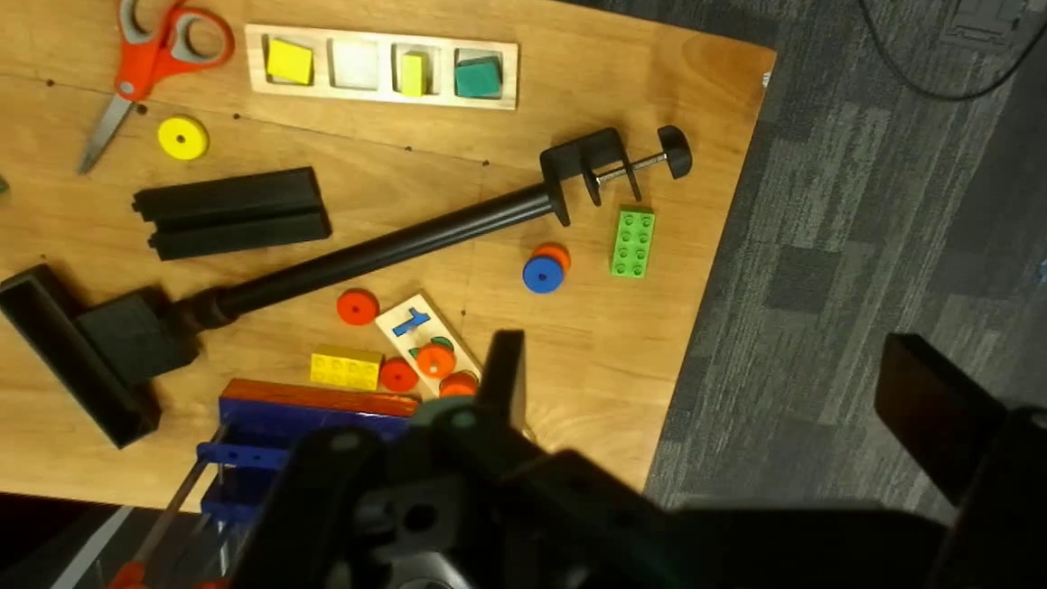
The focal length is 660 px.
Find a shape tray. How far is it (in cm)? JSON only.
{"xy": [315, 91], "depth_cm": 55.6}
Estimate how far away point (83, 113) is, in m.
0.560
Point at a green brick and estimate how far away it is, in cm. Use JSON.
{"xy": [632, 243], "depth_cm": 60.5}
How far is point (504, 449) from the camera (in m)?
0.105
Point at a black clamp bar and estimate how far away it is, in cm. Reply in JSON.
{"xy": [388, 250], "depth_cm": 58.9}
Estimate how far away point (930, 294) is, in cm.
163.8
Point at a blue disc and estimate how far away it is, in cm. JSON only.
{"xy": [542, 275], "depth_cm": 61.7}
